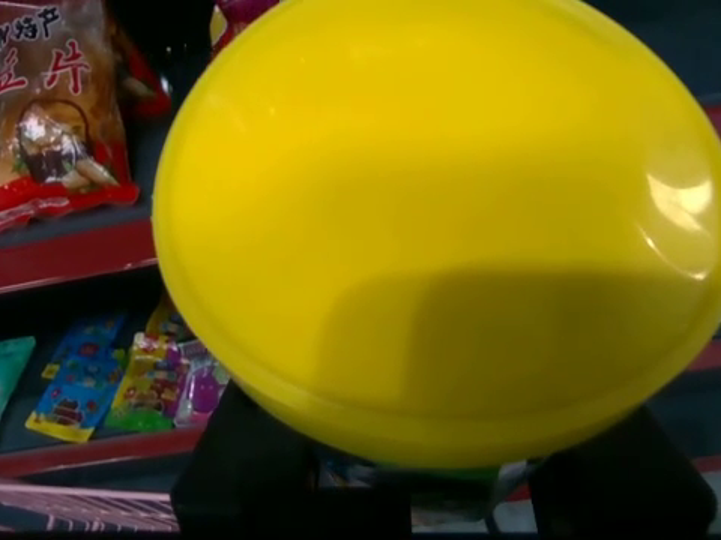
1. I want to know how far the surface at (184, 443) is from the camera.
Around 74.0 cm
2. Quick check: how far is the surface at (119, 452) from the surface at (156, 299)?
Around 26.9 cm
3. Farther one, the surface at (69, 168) or the surface at (156, 299)?
The surface at (156, 299)
4. Does the surface at (26, 98) appear closer to the camera than the surface at (63, 464) in this picture? Yes or no?
Yes
5. Looking at this photo, is the surface at (105, 242) farther from the camera than the surface at (119, 452)? Yes or no?
No
6. What's the 3D distance the surface at (105, 242) to the surface at (63, 464)?
Around 55.8 cm
7. Quick check: how far is the surface at (69, 168) from the surface at (26, 98)?
Around 7.7 cm
